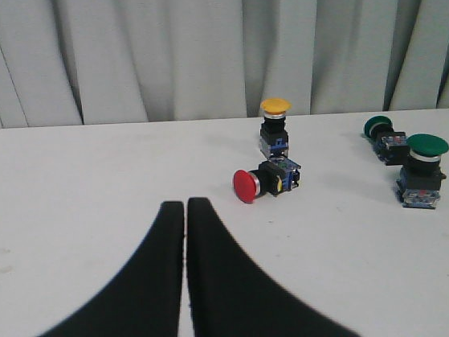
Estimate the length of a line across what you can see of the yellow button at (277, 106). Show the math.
True size: about 3.9 cm
Edges: (261, 106), (291, 106)
Size in pixels = 291 - 261 = 30 px
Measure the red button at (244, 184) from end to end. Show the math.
True size: about 3.7 cm
Edges: (244, 170), (244, 202)
Size in pixels = 202 - 170 = 32 px
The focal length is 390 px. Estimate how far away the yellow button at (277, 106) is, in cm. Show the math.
Depth = focal length * true size / size in pixels = 390 * 3.9 / 30 = 50.7 cm
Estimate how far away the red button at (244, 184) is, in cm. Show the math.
Depth = focal length * true size / size in pixels = 390 * 3.7 / 32 = 45.1 cm
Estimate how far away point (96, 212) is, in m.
0.468
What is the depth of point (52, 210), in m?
0.479
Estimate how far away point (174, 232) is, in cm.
9.3
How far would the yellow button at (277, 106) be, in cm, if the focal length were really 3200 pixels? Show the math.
Depth = focal length * true size / size in pixels = 3200 * 3.9 / 30 = 416.0 cm
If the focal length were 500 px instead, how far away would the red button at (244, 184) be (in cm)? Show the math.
Depth = focal length * true size / size in pixels = 500 * 3.7 / 32 = 57.8 cm
